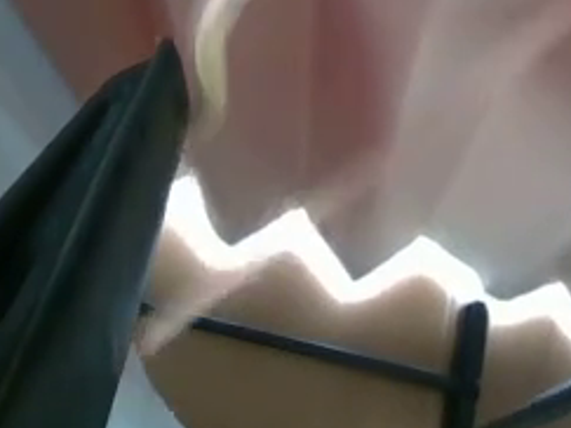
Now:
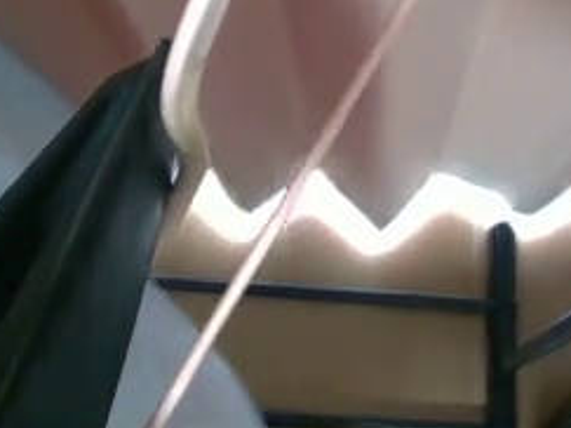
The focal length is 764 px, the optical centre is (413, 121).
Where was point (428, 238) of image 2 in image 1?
[400, 301]
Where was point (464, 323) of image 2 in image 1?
[422, 397]
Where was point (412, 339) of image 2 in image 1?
[369, 405]
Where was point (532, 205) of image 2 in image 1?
[508, 291]
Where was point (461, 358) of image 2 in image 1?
out of view
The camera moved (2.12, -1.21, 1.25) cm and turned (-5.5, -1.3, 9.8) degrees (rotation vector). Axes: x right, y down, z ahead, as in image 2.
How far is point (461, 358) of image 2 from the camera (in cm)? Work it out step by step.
Match in image 1: out of view, so can't triangulate
Depth ≈ 96.7 cm
